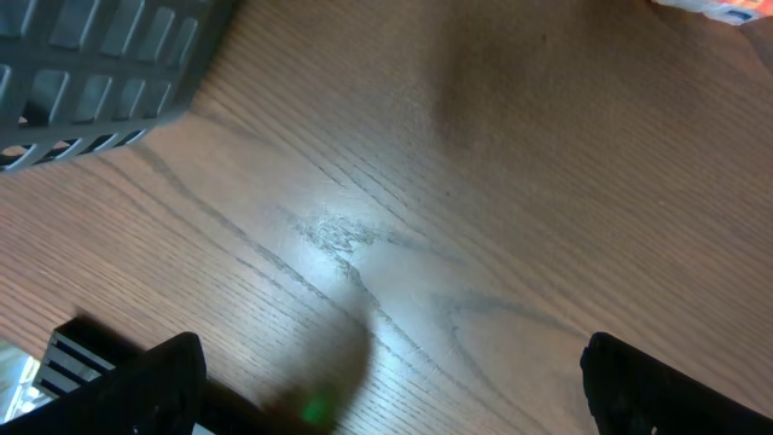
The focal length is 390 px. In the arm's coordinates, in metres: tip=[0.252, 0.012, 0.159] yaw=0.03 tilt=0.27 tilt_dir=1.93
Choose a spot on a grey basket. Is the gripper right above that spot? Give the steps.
Grey basket: pixel (105, 58)
Where the gripper would land: (411, 219)
Gap right in the image ~ -0.123 m
Gap up in the image ~ 0.084 m
Image right, in the arm's axes = (cos(yaw), sin(yaw)) = (cos(0.03), sin(0.03)) = (1.000, 0.030)
Image up, in the arm's axes = (-sin(yaw), cos(yaw)) = (-0.030, 1.000)
Move = gap right * image right + gap up * image up = -0.123 * (1.000, 0.030) + 0.084 * (-0.030, 1.000) = (-0.126, 0.080) m
New position = tip + move = (0.252, 0.012) + (-0.126, 0.080) = (0.126, 0.092) m
Length of the move = sqrt((-0.126)**2 + 0.080**2) = 0.149 m
Lined up (within 0.02 m)? 0.149 >= 0.02, so no
